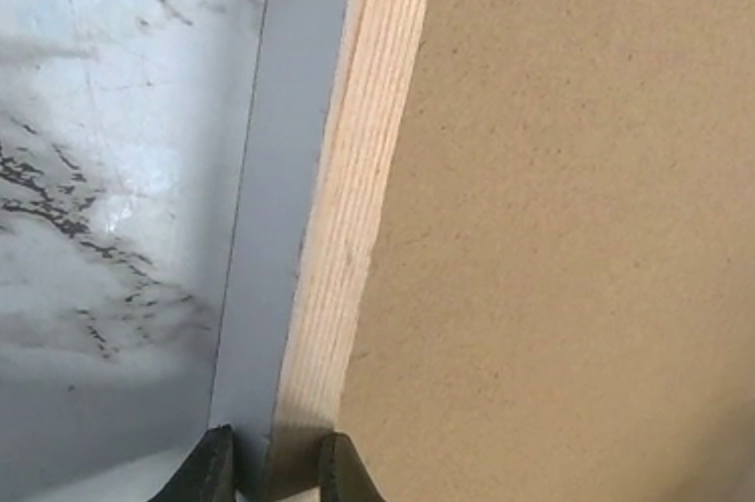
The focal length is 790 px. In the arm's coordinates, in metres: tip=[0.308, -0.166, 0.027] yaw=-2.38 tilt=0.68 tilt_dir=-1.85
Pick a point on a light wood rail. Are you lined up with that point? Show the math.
Light wood rail: at (349, 161)
Spot straight below the gripper: (279, 449)
Offset right in the image ≈ 0.012 m
Offset up in the image ≈ 0.055 m
Image right, in the arm's axes = (cos(yaw), sin(yaw)) = (cos(-2.38), sin(-2.38)) = (-0.724, -0.690)
Image up, in the arm's axes = (-sin(yaw), cos(yaw)) = (0.690, -0.724)
Move = offset right * image right + offset up * image up = 0.012 * (-0.724, -0.690) + 0.055 * (0.690, -0.724) = (0.029, -0.048) m
Goal = tip + move = (0.308, -0.166) + (0.029, -0.048) = (0.337, -0.214) m
Length of the move = sqrt(0.029^2 + (-0.048)^2) = 0.056 m
Lined up (within 0.02 m)? 0.056 >= 0.02, so no
